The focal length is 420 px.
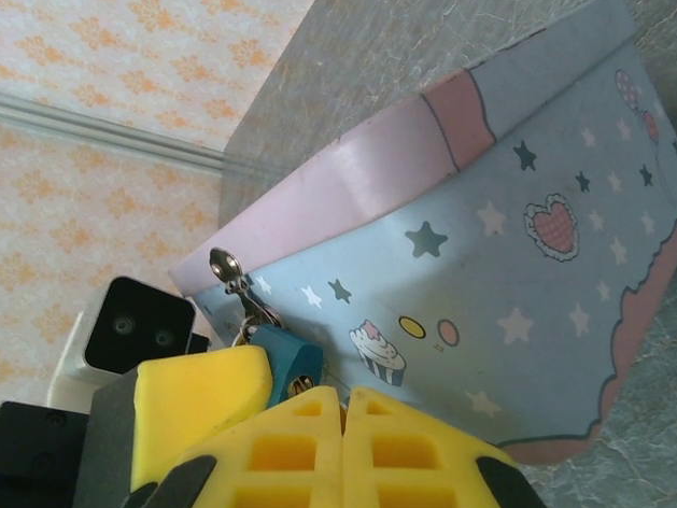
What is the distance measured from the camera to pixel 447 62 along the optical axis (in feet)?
0.880

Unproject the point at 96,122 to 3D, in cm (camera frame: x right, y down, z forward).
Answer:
(-41.6, -22.7, 72.2)

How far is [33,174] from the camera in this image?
681 millimetres

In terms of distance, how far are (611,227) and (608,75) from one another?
4.3cm

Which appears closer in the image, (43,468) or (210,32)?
(43,468)

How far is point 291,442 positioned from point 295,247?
39 millimetres

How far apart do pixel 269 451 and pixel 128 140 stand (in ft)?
2.629

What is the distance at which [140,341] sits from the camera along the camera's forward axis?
0.177 m

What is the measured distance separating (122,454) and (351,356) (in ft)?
0.202

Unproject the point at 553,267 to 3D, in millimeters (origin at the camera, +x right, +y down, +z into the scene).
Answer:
(41, 3, 79)

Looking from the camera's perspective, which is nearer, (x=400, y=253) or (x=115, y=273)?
(x=400, y=253)

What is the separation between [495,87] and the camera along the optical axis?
7.6 cm

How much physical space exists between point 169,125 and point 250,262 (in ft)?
2.409

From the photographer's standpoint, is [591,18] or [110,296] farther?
[110,296]

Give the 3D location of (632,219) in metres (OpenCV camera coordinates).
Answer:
(0.071, -0.008, 0.100)

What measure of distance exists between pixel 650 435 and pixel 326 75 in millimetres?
396

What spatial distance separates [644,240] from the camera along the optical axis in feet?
0.330

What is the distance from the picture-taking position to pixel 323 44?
44.8 cm

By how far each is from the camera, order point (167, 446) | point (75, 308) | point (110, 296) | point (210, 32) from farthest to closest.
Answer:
point (75, 308) > point (210, 32) > point (110, 296) > point (167, 446)

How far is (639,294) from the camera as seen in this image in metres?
0.095

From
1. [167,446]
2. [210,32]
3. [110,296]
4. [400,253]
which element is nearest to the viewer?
[400,253]

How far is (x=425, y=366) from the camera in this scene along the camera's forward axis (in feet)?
0.268

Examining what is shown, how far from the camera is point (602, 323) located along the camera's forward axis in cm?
8.4
